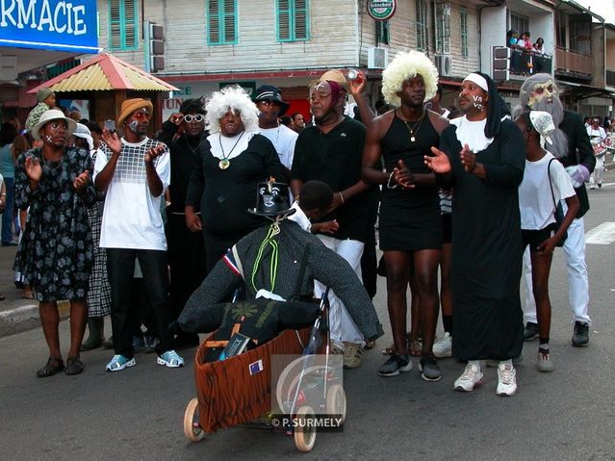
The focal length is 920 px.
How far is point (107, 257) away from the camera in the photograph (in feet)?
22.2

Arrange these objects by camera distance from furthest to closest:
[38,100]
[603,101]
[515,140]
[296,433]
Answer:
[603,101], [38,100], [515,140], [296,433]

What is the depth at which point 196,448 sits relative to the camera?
4.89m

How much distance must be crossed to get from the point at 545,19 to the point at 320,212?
3806cm

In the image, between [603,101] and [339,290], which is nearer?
[339,290]

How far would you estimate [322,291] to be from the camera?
245 inches

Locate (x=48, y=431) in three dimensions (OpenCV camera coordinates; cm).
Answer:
(-151, 118, 535)

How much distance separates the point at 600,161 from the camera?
75.4ft

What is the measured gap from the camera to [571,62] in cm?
4360

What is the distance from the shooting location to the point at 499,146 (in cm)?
564

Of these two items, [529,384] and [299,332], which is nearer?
[299,332]

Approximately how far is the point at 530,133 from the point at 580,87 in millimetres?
36439

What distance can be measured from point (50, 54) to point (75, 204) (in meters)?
5.77

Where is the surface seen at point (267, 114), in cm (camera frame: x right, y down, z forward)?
(-33, -97, 759)

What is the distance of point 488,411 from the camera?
17.8 feet

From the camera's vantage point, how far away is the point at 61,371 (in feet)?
22.3

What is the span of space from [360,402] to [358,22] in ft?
70.1

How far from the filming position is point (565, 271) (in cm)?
1066

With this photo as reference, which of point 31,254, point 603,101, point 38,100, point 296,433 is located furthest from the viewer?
point 603,101

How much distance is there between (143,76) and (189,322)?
36.1ft

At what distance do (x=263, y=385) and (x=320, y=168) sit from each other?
7.55 feet

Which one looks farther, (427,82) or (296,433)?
(427,82)

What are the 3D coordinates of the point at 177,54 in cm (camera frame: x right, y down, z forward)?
(-401, -543, 2825)
